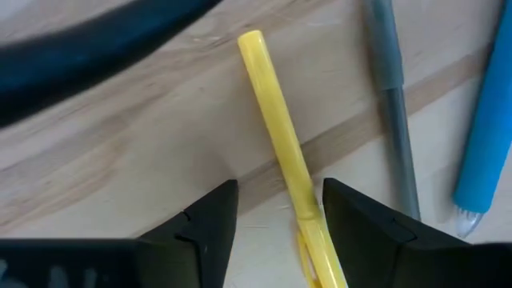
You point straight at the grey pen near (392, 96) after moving 4.5 centimetres to the right and 3.9 centimetres up.
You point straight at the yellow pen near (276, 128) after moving 0.3 centimetres to the left and 2.8 centimetres up.
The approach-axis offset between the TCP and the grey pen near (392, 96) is 1.0 centimetres.
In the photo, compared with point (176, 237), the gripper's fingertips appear higher.
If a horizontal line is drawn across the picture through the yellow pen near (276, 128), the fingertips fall below it.
